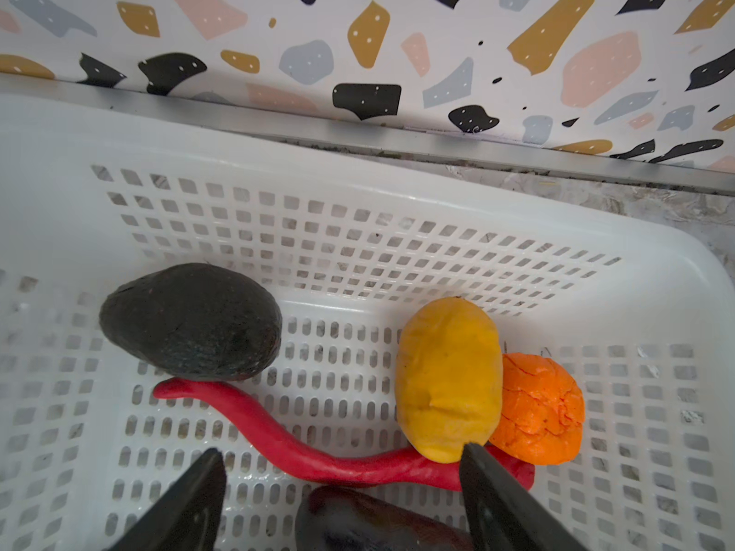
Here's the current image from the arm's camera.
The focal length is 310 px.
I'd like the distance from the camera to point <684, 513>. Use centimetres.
Close to 15.9 centimetres.
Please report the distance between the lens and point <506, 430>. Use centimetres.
The camera is 18.4 centimetres from point <506, 430>.
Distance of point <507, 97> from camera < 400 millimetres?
Yes
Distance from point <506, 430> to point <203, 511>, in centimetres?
Around 16.7 centimetres, point to point.
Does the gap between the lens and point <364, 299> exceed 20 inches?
No
